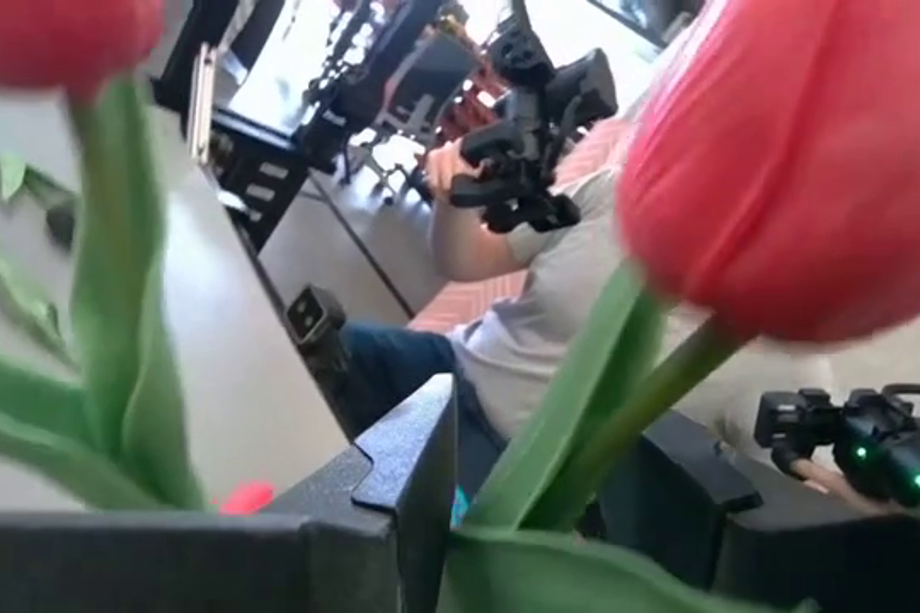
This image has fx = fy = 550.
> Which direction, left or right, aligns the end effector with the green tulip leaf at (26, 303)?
left
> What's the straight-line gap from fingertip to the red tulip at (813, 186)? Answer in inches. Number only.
3
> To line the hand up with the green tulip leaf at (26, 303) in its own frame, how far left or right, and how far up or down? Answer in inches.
11 left, 2 down
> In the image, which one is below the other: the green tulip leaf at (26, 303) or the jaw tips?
the jaw tips
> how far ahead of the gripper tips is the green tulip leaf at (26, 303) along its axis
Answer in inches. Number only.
9
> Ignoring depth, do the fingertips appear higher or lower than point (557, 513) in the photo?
higher
